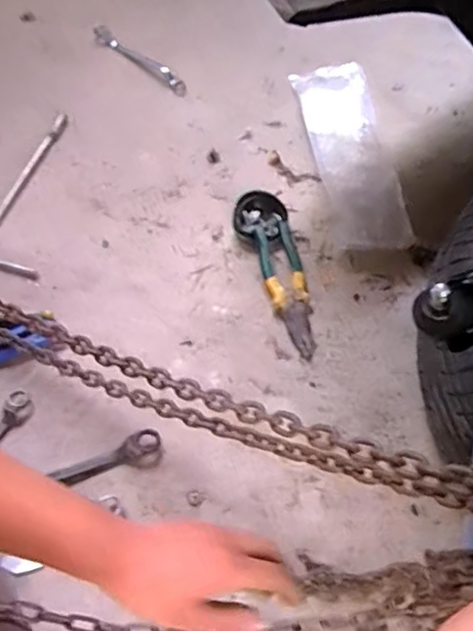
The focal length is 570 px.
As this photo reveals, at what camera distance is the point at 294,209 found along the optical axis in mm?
868

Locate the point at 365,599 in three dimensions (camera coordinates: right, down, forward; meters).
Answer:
(0.134, 0.294, 0.566)

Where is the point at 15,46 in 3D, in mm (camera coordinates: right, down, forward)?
(-394, -478, 1070)

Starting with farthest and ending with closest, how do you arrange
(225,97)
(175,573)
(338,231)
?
(225,97), (338,231), (175,573)

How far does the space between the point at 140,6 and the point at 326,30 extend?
1.253 ft

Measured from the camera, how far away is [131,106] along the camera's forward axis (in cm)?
98.3

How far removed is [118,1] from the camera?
1197mm

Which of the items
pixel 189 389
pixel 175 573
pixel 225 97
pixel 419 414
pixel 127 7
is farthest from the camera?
pixel 127 7

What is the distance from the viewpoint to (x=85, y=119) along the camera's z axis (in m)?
0.96

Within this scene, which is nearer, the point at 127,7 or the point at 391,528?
the point at 391,528

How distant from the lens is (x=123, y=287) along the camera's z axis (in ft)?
2.59

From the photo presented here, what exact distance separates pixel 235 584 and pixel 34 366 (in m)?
0.42

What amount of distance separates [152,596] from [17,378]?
1.326 feet

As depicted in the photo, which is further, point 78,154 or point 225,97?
point 225,97

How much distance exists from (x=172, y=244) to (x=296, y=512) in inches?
16.30

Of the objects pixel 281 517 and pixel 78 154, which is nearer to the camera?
pixel 281 517

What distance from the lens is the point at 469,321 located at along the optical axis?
45.1 centimetres

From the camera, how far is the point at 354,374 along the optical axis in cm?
71.5

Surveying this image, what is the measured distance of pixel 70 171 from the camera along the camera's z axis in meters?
0.90

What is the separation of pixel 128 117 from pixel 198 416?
1.916ft

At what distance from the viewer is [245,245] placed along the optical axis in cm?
81.8

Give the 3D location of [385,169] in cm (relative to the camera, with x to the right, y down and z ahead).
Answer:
(22.1, -21.6, 84.7)

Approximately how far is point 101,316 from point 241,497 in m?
0.30
